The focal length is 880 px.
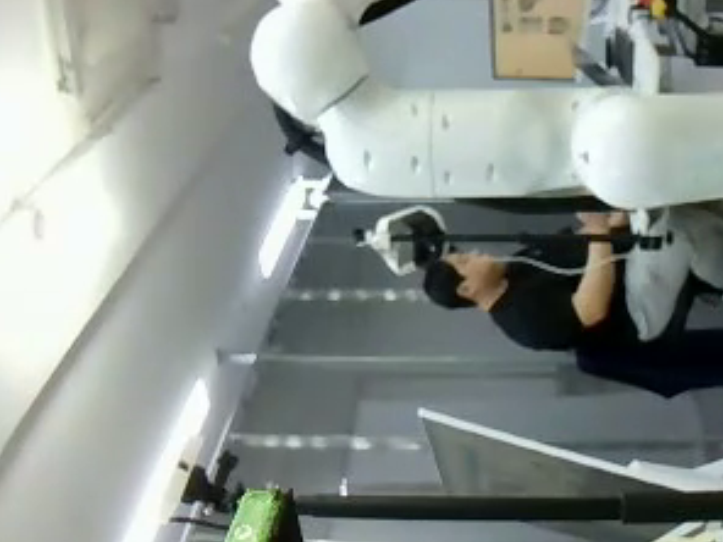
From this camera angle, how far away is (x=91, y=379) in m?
2.906

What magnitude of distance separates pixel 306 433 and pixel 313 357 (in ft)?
1.635

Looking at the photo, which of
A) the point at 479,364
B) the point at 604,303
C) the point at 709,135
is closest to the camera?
the point at 709,135

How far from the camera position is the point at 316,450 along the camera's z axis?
3.687 m

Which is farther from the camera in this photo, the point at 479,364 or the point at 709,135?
the point at 479,364

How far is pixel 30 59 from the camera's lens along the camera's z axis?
2.490 m

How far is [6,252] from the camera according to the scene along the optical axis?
7.980 ft

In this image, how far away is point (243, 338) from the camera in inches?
165.86

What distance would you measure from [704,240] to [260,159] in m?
2.392

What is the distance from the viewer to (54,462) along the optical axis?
2666 millimetres

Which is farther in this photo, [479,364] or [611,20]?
[479,364]

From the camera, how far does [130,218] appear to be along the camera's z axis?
315.7cm

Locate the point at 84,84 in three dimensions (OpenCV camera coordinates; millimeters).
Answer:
(-915, -600, 2773)

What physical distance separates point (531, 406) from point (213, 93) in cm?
195.3

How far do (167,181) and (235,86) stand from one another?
818 millimetres

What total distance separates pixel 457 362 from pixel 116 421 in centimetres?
170.7

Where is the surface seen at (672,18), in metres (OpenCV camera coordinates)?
(0.819, -0.684, 2.212)

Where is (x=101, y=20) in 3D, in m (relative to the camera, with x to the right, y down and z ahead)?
(-0.895, -0.833, 2.849)

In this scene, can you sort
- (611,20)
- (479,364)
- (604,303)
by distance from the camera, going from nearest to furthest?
(604,303), (611,20), (479,364)

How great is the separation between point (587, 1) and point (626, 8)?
0.528 meters

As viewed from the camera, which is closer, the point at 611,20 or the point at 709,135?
the point at 709,135

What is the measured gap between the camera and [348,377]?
4.116 m

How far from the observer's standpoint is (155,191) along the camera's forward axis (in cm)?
332.7
